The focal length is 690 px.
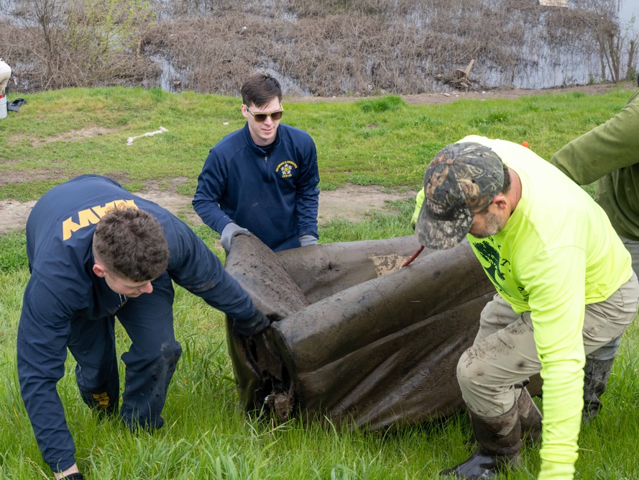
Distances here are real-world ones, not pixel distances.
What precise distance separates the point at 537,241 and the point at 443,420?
1577 mm

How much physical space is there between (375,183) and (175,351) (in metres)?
5.82

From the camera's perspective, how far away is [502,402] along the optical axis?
286cm

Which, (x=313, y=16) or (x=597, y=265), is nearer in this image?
(x=597, y=265)

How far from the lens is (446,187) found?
7.30ft

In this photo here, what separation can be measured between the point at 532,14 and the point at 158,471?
58.5 ft

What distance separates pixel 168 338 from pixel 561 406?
1.66 m

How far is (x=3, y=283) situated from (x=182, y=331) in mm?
1971

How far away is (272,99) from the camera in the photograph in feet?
13.0

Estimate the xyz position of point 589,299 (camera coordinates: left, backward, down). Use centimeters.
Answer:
(-106, -269, 23)

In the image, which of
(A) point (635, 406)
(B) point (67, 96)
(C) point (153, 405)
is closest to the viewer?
(C) point (153, 405)

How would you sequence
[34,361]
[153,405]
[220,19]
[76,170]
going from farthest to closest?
[220,19], [76,170], [153,405], [34,361]

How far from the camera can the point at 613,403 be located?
3.71 m

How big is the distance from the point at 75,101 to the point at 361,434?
10246 millimetres

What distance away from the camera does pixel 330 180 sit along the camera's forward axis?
864 centimetres

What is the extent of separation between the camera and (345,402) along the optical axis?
3.24 meters

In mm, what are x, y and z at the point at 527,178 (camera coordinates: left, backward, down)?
(-727, -2400, -213)

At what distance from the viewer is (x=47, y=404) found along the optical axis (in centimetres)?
256

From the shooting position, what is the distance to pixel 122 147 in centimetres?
1014

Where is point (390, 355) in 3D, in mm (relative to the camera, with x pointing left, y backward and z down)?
(-340, -3287, 549)

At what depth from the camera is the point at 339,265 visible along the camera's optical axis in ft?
14.1

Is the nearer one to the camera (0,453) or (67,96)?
(0,453)
